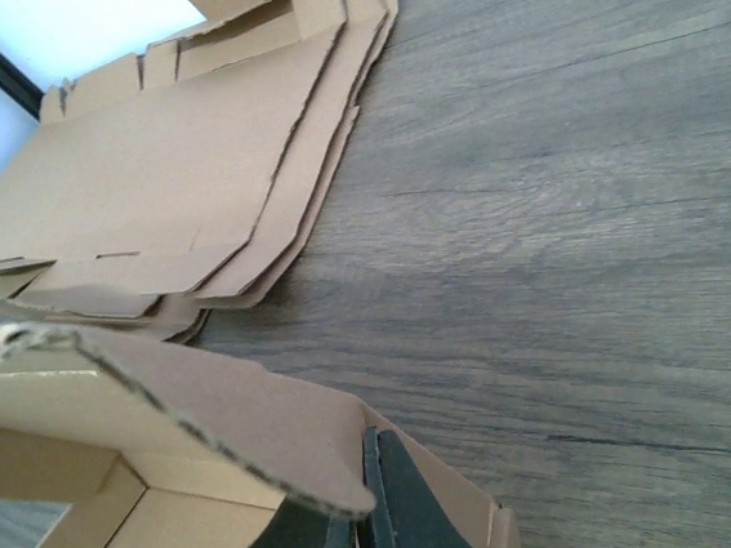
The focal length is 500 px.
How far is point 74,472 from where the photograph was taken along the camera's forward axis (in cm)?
20.1

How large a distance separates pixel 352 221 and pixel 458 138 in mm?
85

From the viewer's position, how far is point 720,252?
0.208 metres

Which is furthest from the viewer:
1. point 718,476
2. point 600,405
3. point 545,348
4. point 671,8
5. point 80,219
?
point 80,219

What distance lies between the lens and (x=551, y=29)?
1.123 feet

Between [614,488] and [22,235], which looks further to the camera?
[22,235]

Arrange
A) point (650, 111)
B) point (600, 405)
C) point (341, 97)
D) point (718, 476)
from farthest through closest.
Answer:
1. point (341, 97)
2. point (650, 111)
3. point (600, 405)
4. point (718, 476)

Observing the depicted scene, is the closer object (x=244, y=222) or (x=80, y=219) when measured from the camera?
(x=244, y=222)

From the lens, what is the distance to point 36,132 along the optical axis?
72.6 centimetres

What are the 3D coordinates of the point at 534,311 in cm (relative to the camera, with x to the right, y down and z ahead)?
(7.6, 1.7, 23.0)

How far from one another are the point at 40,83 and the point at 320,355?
73.2cm

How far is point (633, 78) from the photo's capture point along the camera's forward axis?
0.284 meters

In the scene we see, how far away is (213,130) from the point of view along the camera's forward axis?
18.35 inches

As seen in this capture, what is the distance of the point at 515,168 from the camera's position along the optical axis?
11.20 inches

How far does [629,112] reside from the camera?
270 mm

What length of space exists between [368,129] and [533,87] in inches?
4.57

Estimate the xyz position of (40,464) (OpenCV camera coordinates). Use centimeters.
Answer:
(-12.7, 7.5, 19.0)

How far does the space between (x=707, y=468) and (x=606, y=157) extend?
6.08 inches

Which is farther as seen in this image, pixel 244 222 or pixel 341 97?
pixel 341 97

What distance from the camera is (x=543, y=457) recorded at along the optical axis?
193 millimetres

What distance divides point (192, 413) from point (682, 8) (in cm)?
35.8

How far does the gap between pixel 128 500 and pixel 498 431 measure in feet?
0.544

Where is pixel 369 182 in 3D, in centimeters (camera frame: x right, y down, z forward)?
(0.2, -6.0, 33.4)
